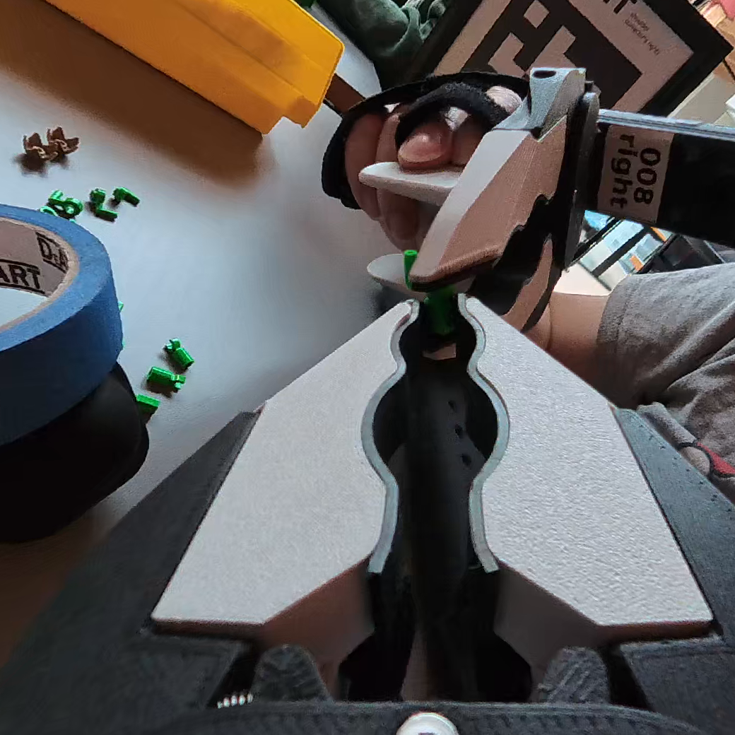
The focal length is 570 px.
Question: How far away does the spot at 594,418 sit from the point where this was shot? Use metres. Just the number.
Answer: 0.09

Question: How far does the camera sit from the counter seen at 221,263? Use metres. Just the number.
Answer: 0.34

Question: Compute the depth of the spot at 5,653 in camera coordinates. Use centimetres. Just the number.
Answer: 17

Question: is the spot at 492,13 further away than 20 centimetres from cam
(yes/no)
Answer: yes

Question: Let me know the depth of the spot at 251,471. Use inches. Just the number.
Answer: 3

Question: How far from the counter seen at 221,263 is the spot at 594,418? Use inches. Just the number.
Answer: 11

